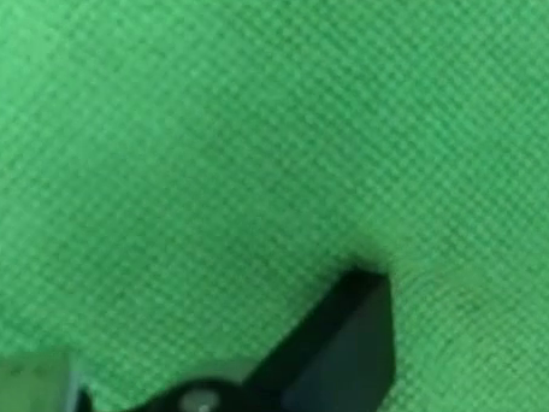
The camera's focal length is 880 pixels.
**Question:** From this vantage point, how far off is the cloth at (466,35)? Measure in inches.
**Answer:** 5.2 inches

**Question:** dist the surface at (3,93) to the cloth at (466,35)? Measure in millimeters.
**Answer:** 69 millimeters

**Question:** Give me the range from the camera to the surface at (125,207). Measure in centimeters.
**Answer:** 14.5 centimeters

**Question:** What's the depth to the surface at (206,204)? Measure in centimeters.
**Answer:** 14.4 centimeters

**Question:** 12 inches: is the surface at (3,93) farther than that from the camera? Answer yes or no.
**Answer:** no

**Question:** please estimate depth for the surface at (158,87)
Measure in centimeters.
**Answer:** 13.8 centimeters

